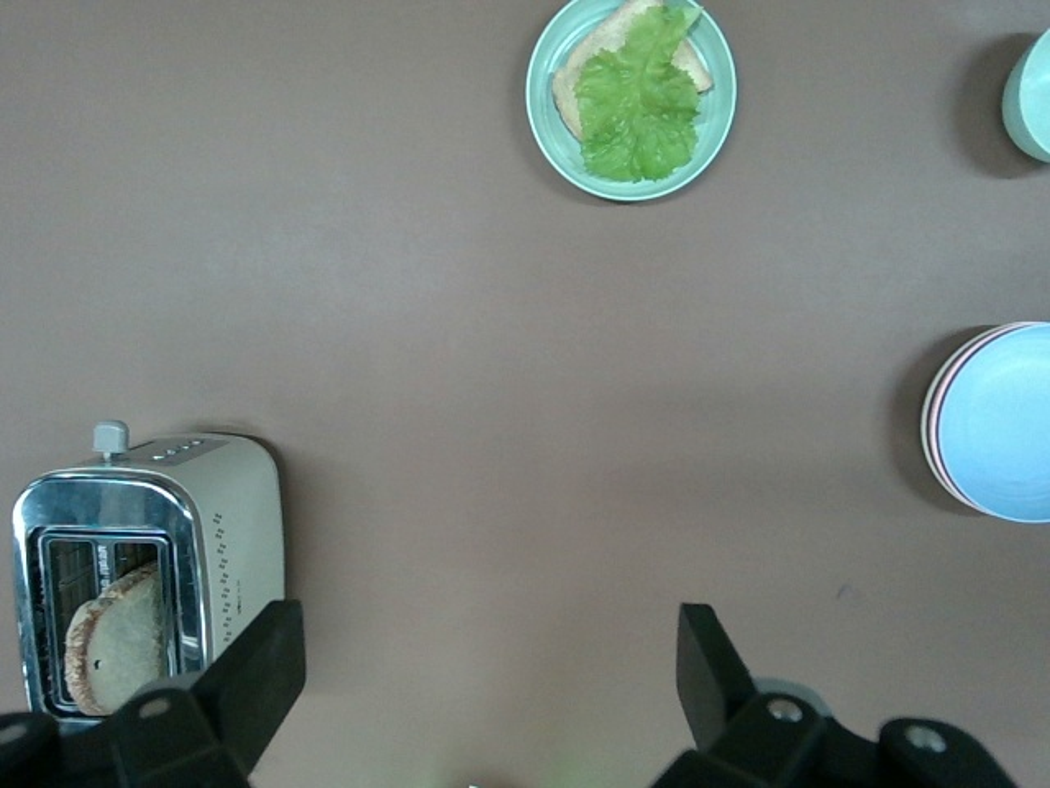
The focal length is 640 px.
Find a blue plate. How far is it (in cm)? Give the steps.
Position in the image: (1004, 424)
Edges: (993, 340), (993, 513)
Size in the image = 513 - 340 = 173 px
Real size ~ 17.5 cm
Depth = focal length * real size / size in the image = 640 * 17.5 / 173 = 64.7 cm
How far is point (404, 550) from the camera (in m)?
0.69
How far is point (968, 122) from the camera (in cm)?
62.8
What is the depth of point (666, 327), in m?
0.66
